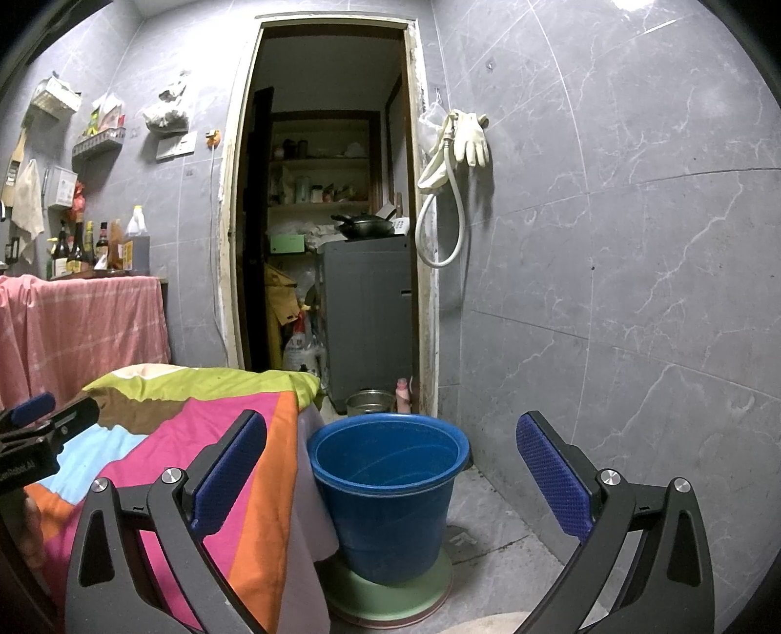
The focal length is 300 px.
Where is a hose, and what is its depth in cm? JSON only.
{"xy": [448, 142], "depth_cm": 82.6}
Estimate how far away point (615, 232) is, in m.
0.410
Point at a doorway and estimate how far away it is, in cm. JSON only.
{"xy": [332, 100], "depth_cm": 182.6}
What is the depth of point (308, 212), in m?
2.114
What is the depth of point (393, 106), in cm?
176.9
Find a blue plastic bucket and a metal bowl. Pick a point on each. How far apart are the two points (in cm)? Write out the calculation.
Blue plastic bucket: at (386, 472), depth ~ 59.6 cm
Metal bowl: at (367, 401), depth ~ 134.2 cm
Gap across the image ~ 9.5 cm
Depth gap = 134.2 - 59.6 = 74.6 cm
Distance = sqrt(gap across the image**2 + depth gap**2) = sqrt(9.5**2 + 74.6**2) = 75.2 cm
